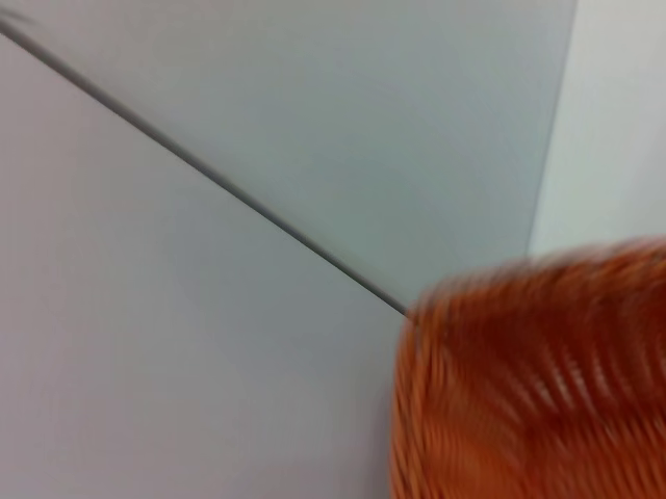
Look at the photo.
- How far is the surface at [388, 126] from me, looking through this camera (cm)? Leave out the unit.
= 33.2
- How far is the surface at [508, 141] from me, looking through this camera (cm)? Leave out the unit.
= 41.9
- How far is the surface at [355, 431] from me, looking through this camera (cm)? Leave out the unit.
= 30.7
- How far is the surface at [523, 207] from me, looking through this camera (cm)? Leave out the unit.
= 42.9
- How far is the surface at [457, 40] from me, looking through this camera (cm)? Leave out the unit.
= 37.9
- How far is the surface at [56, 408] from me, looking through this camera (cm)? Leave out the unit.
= 21.2
